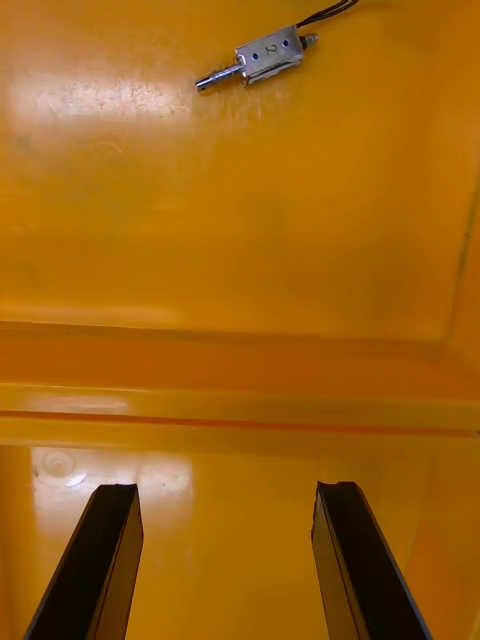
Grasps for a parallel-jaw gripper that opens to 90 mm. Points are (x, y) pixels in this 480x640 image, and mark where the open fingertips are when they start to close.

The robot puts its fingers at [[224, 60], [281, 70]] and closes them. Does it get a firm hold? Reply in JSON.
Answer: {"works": false, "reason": "too_narrow"}

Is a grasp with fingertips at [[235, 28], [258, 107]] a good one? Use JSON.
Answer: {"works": true}

